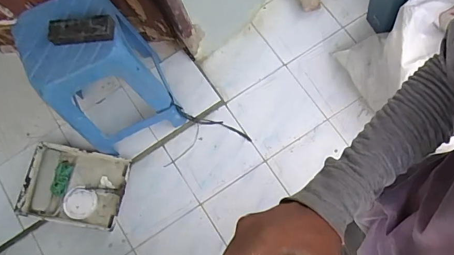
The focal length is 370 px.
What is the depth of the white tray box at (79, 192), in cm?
139.6
